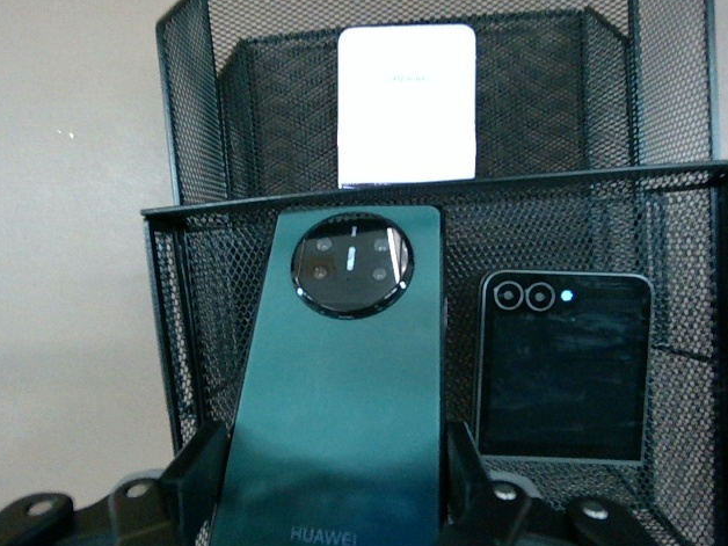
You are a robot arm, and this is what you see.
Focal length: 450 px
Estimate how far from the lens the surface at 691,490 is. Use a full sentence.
Seen from the camera, the surface at 691,490 lies at a depth of 0.224 m.
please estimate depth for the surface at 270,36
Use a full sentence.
The surface at 270,36 has a depth from the camera of 0.319 m.
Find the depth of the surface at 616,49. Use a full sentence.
From where the picture was taken, the surface at 616,49 is about 0.268 m away.
